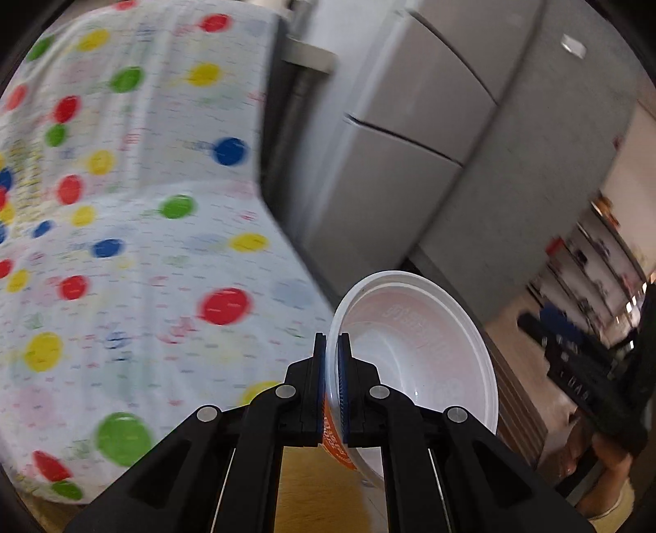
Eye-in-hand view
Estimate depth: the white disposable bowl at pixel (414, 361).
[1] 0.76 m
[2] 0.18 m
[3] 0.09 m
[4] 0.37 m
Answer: 2
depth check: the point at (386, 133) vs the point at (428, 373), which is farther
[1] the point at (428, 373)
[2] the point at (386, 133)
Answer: 2
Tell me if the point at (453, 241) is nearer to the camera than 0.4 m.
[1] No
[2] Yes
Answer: 1
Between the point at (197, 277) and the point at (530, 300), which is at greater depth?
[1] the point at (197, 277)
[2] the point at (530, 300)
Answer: 2
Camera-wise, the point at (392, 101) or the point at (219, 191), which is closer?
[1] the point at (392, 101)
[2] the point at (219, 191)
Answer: 2
